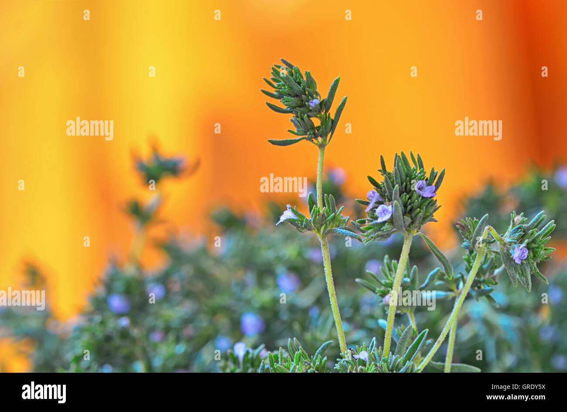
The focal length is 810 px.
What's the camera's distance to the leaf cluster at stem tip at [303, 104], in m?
Looks like 0.214 metres.
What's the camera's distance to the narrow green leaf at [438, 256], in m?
Looks like 0.208 metres.
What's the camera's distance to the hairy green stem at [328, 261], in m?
Looks like 0.212 metres.
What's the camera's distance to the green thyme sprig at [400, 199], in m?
Looks like 0.202 metres.
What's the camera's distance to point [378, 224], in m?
Looks like 0.204 metres.
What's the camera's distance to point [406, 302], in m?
Looks like 0.235 metres.
